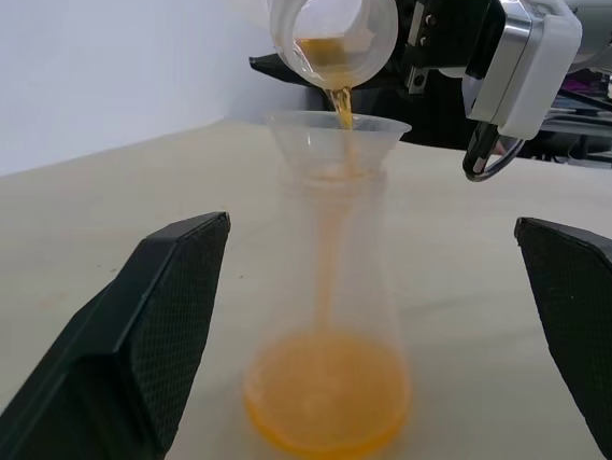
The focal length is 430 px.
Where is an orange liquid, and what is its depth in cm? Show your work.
Pixel: (340, 419)
Edge pixels: (245, 394), (408, 394)
Apparent size = 408 - 245 = 163 px
True size ~ 9.1 cm
Depth = focal length * true size / apparent size = 430 * 9.1 / 163 = 24.0 cm
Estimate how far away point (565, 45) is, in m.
0.146
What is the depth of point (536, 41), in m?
0.147
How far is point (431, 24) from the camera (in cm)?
17.5
